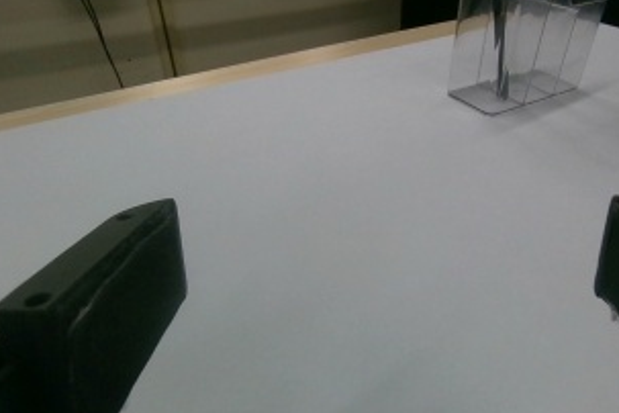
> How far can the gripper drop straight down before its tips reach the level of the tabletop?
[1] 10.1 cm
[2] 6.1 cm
1
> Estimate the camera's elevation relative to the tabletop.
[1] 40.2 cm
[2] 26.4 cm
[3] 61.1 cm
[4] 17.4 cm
4
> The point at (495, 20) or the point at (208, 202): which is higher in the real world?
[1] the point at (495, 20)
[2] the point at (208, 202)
1
